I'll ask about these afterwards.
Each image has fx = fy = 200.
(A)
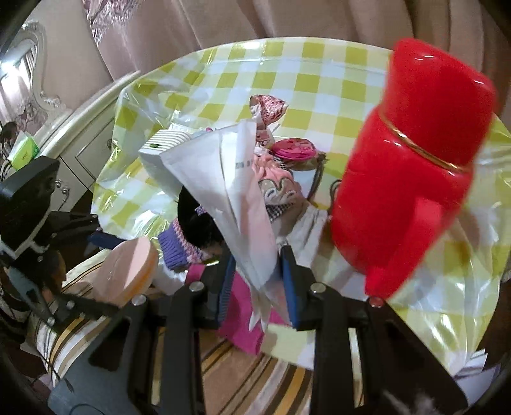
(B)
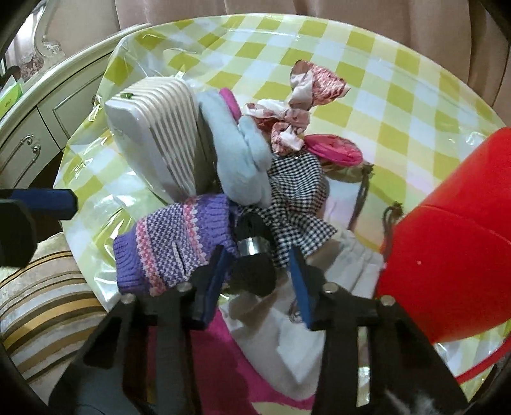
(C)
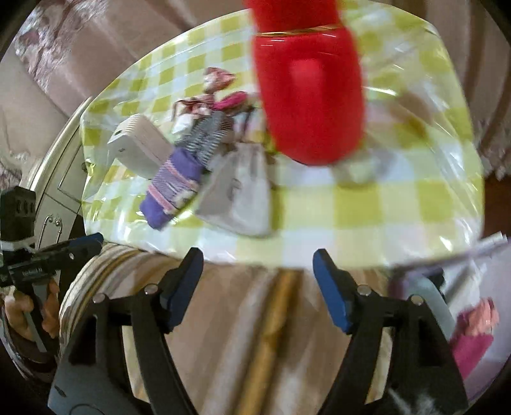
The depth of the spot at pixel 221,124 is 309 millimeters.
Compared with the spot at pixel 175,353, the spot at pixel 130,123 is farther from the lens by 128 millimeters.
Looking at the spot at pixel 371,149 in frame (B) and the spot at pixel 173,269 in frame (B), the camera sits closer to the spot at pixel 173,269 in frame (B).
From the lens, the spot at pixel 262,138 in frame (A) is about 294 millimeters away.
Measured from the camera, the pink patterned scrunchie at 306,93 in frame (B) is 154 millimeters away.
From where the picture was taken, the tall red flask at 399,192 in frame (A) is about 106 millimeters away.
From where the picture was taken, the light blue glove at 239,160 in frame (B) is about 105 millimeters away.
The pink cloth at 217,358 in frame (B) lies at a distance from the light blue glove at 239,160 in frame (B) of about 134 millimeters.
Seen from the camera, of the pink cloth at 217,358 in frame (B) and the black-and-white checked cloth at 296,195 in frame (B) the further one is the black-and-white checked cloth.
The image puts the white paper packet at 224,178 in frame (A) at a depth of 81 millimeters.
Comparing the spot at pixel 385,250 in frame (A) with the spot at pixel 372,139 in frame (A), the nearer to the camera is the spot at pixel 372,139 in frame (A).
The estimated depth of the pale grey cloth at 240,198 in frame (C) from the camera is 234 millimeters.
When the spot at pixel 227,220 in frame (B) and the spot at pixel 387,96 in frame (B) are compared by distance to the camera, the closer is the spot at pixel 227,220 in frame (B).
